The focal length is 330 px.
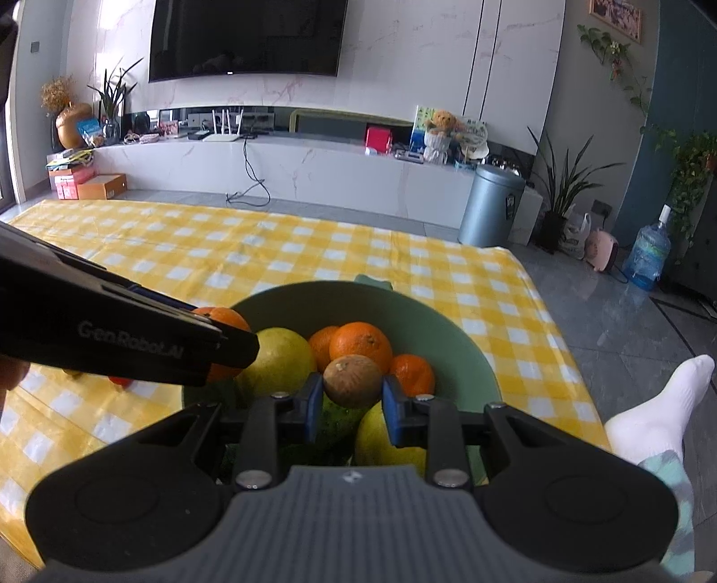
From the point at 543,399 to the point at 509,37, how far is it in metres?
1.91

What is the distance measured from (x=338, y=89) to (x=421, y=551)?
6.325ft

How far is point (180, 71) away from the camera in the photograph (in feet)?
4.66

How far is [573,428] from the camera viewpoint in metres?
0.26

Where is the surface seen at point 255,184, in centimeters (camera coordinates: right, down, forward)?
(-52.1, -62.7, 165.3)

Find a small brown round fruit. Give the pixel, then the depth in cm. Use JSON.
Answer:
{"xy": [353, 380], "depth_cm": 13.4}

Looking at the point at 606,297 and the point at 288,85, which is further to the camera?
the point at 288,85

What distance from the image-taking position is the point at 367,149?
1.59 m

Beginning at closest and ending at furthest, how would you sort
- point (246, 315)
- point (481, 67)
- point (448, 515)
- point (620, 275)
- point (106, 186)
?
point (448, 515), point (246, 315), point (481, 67), point (106, 186), point (620, 275)

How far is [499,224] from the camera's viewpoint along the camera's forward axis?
1403mm

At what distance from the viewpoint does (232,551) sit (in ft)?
0.12

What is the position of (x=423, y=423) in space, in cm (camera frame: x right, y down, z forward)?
(2.1, 3.6, 9.4)

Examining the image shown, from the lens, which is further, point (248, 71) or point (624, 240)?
point (624, 240)

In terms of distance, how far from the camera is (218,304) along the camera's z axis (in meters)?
0.35

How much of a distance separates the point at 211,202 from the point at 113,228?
48.45 inches

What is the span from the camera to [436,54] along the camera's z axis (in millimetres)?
1377

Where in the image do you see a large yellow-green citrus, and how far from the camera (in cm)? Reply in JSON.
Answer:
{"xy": [278, 359], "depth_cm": 20.7}

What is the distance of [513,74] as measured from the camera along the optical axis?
4.479 feet

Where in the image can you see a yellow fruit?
[381,442]

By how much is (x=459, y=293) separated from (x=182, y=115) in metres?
2.10
